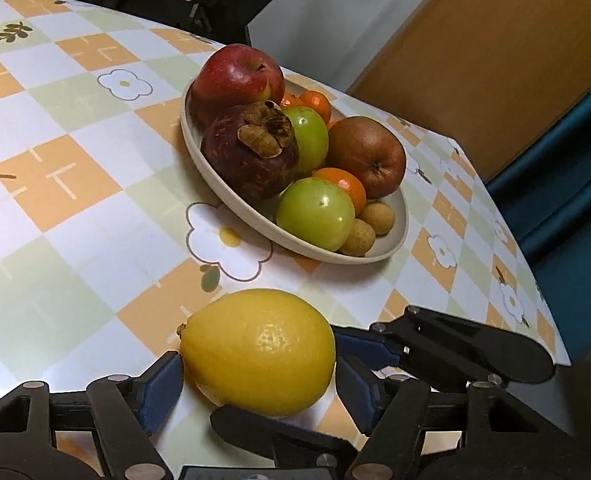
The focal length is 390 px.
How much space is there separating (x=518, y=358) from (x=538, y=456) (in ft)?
0.360

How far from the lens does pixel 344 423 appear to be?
17.8 cm

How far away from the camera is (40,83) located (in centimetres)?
19.0

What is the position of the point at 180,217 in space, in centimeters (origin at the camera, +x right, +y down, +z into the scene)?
(-6.0, -1.2, 19.4)

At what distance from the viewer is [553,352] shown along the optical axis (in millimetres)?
386

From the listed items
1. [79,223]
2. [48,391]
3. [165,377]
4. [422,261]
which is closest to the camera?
[48,391]

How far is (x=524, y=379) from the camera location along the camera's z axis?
132 millimetres

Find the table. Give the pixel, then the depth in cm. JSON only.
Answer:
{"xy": [8, 229], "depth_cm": 13.5}

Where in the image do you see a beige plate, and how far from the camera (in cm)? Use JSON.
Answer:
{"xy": [251, 217], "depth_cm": 19.3}

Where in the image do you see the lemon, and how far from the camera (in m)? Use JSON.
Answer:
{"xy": [259, 351], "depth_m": 0.122}

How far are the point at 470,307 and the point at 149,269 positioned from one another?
0.271m

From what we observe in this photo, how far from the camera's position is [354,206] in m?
0.241

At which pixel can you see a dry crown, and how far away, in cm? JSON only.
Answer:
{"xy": [260, 139], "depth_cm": 18.2}

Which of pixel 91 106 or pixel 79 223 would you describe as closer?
pixel 79 223

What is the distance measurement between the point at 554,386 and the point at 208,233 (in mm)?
184

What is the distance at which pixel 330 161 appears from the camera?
0.260 metres

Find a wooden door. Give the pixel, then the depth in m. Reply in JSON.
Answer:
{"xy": [499, 48], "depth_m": 0.481}

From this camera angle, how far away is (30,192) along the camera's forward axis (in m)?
0.150

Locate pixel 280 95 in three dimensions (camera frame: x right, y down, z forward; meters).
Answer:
(-0.008, -0.092, 0.234)

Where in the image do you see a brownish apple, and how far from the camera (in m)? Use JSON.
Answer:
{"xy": [367, 157], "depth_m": 0.250}

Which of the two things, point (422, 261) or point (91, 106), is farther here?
point (422, 261)

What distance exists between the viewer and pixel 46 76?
0.643 ft

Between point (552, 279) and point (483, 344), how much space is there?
0.483m
